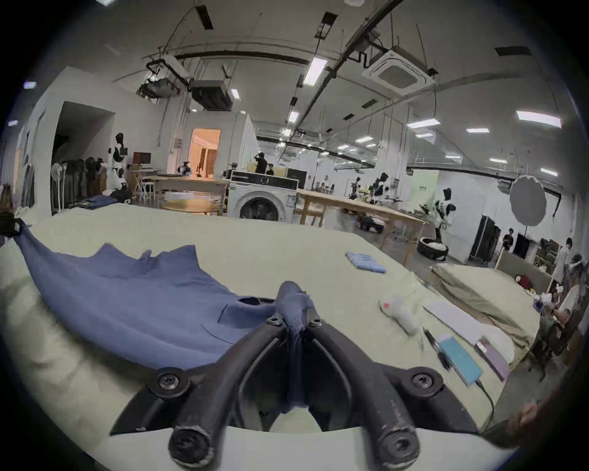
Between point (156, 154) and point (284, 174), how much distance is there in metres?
5.312

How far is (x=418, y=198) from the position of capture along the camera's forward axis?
4068 millimetres

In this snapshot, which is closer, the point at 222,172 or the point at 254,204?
the point at 254,204

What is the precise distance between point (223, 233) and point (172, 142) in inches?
238.46

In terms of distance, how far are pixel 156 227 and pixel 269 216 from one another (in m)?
1.026

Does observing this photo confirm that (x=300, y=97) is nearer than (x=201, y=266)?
No

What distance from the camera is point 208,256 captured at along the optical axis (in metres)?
0.479

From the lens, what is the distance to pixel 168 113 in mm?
3833

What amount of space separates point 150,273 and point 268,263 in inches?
13.01

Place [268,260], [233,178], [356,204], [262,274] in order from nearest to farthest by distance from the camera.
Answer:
[262,274] → [268,260] → [233,178] → [356,204]

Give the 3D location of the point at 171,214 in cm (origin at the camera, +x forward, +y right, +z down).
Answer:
(81.1, -68.1, -11.6)

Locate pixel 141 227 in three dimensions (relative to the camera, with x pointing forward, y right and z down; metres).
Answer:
(0.550, -0.646, -0.034)

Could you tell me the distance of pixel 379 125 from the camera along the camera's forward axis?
5975mm

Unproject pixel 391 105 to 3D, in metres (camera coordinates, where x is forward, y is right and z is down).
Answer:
(4.030, 3.162, -4.248)

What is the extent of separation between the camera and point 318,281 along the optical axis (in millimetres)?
471

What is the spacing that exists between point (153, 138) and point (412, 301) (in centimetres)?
700.8

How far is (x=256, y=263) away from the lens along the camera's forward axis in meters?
0.504

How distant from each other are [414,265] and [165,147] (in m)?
7.329

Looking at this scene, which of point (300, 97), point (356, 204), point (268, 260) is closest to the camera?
point (268, 260)

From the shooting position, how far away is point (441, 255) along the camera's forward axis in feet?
9.021

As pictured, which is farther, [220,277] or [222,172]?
[222,172]

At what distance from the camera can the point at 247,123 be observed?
551.2 cm

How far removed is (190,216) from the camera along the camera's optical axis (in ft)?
2.794
